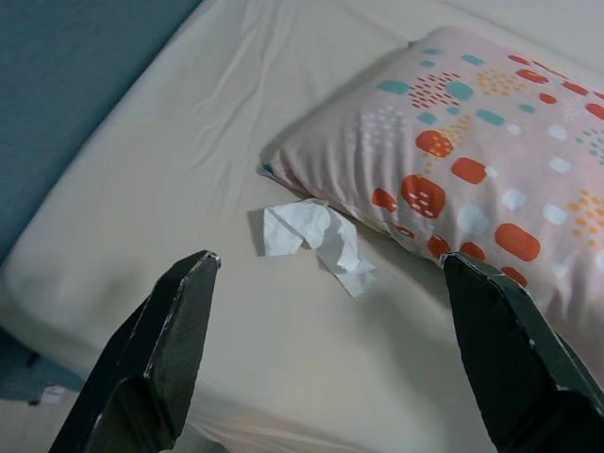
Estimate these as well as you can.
What is the distance between the camera and the spot at pixel (459, 53)?
[1] 48 cm
[2] 32 cm

1

What's the straight distance from the spot at pixel (479, 398) over to the tissue at pixel (317, 236)?
[1] 33 cm
[2] 70 cm
[3] 304 cm
[4] 146 cm

1

Is distance camera to the tissue at pixel (317, 236) smaller than 60 cm?
[1] No
[2] Yes

2

I need to know if the spot at pixel (84, 295) is closer than 50 cm to the camera.
[1] Yes
[2] No

1

depth of the spot at pixel (208, 205)
[1] 66 cm
[2] 43 cm

2

Is it the case that the spot at pixel (213, 46) is closer to the camera than the spot at pixel (479, 398)?
[1] No
[2] Yes

1

